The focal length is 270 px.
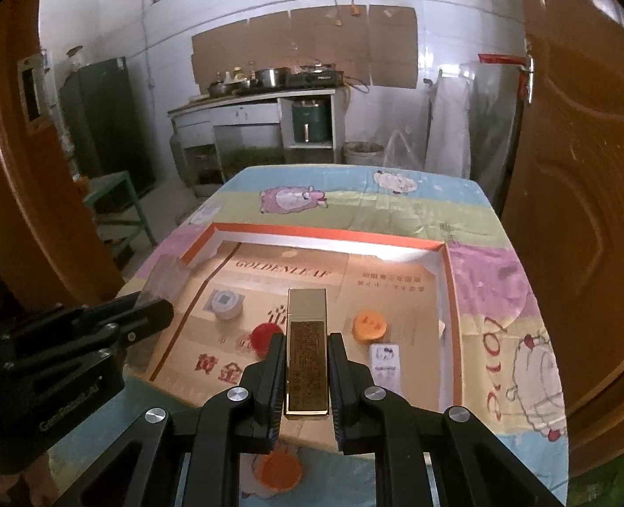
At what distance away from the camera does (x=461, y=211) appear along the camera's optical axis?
40.6cm

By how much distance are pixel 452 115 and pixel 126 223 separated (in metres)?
2.027

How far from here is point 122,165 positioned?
2.057m

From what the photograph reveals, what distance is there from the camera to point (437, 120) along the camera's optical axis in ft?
3.767

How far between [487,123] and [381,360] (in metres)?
1.581

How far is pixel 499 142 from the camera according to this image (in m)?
1.055

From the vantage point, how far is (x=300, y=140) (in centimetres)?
167.6

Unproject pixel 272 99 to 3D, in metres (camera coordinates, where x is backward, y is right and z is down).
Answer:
(-1.472, -0.240, -0.950)

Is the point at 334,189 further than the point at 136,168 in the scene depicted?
No

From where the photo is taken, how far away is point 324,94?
135.5 cm

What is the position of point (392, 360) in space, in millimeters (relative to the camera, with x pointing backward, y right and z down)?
(-200, 65, 84)

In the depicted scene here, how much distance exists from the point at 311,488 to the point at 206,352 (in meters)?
0.154

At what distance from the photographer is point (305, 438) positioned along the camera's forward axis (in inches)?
6.45

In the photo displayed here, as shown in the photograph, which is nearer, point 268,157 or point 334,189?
point 334,189

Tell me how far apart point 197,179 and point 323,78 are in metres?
1.277

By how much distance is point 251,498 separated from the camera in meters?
0.129

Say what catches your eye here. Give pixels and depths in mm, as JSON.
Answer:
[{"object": "white round lid", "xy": [225, 304], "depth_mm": 256}, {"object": "cartoon sheep cloth", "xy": [481, 229], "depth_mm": 362}, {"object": "gold box", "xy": [307, 348], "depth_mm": 103}, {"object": "small white box", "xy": [385, 361], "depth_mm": 199}, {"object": "orange cap", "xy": [370, 326], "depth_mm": 225}, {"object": "red cap", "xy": [263, 335], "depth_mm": 226}]

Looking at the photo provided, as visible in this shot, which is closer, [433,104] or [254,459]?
[254,459]
